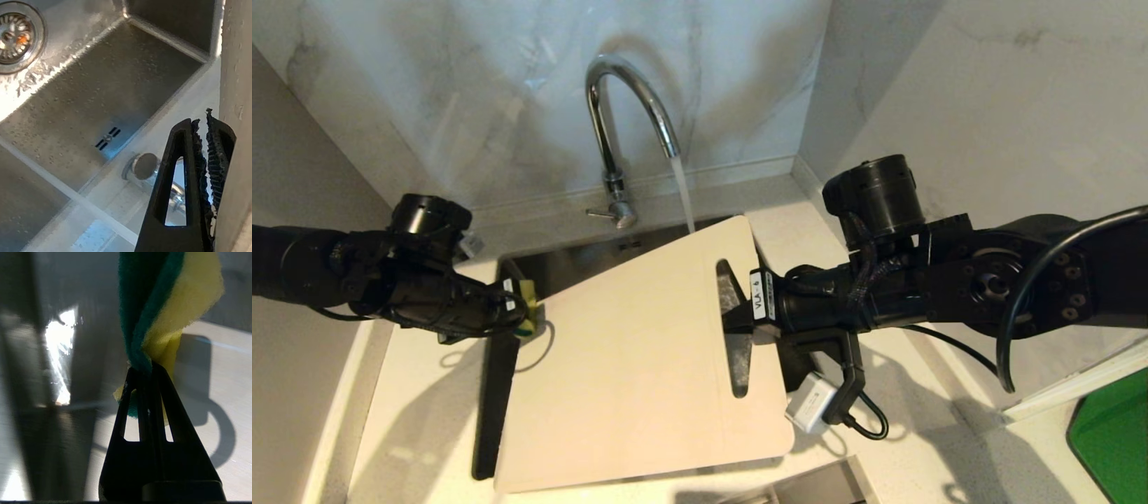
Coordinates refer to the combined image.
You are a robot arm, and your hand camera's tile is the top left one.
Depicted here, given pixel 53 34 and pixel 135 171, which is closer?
pixel 135 171

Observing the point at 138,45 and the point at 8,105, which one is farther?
the point at 138,45

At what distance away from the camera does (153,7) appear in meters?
0.621

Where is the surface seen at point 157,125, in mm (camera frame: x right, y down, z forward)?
(56, -1, 556)

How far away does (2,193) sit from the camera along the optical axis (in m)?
0.519

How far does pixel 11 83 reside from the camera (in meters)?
0.568

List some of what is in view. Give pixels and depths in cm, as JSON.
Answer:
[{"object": "drain", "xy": [9, 37], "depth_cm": 52.5}]

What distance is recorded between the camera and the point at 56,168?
532 mm

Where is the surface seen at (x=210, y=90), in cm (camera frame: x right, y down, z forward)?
(17.7, -7.7, 65.1)

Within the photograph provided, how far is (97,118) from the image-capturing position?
1.876ft

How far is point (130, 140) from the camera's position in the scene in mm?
542

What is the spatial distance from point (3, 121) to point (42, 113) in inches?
2.57

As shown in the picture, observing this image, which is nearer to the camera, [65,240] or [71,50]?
[65,240]

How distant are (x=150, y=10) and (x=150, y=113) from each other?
0.217 meters

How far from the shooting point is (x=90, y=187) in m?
0.507

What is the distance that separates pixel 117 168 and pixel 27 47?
250 mm

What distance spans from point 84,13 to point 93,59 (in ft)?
0.279

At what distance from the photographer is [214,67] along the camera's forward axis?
61.9cm
